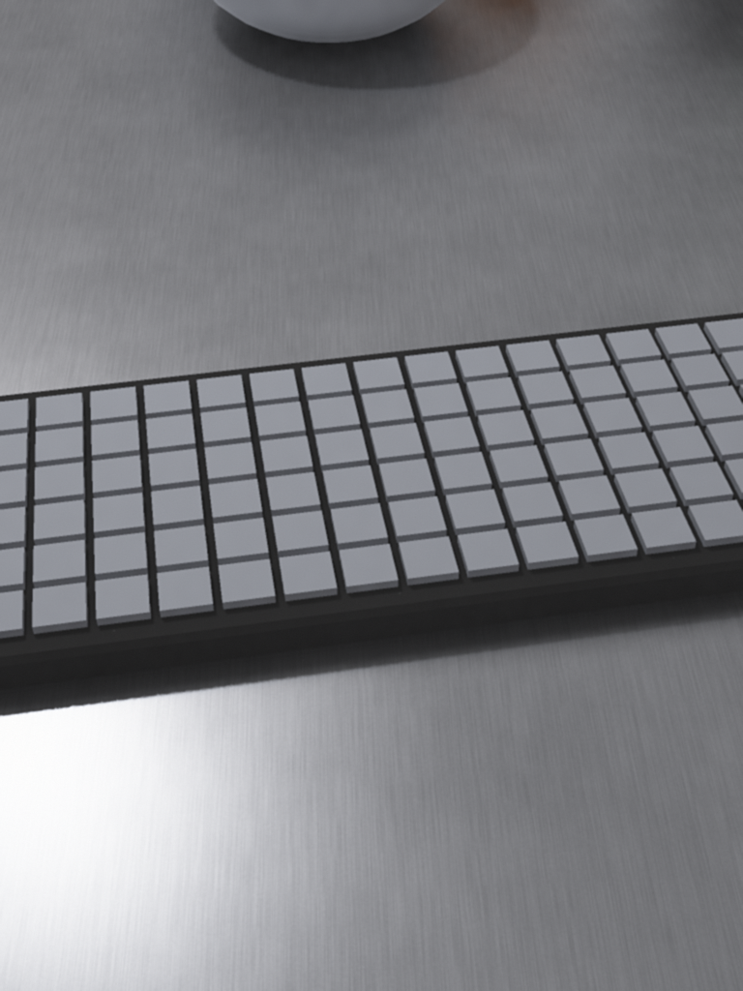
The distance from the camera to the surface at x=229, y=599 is 43 centimetres.
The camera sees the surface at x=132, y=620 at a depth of 43 centimetres.
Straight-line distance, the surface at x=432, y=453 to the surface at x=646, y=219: 20 centimetres.
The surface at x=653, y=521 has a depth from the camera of 45 centimetres.
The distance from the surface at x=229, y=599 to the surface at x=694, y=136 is 37 centimetres.
